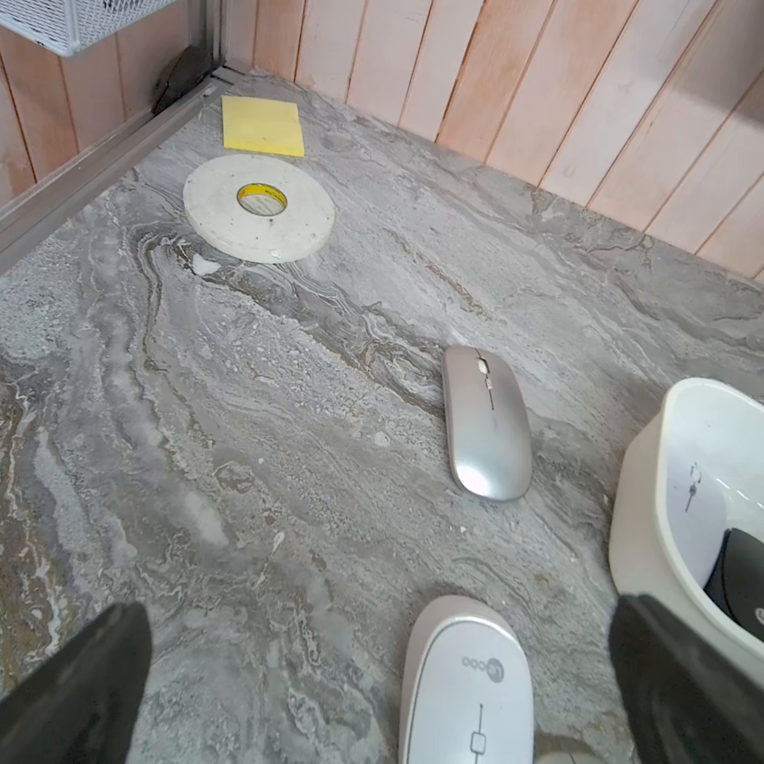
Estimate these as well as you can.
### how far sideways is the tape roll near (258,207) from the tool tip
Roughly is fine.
Just about 10cm to the left.

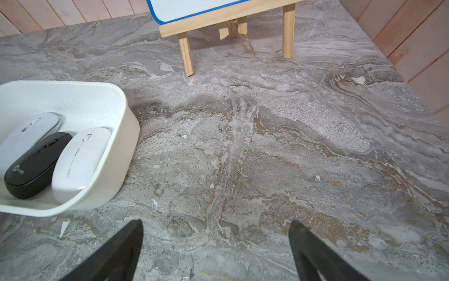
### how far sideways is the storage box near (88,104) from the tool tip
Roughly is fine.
Just about 22cm to the left.

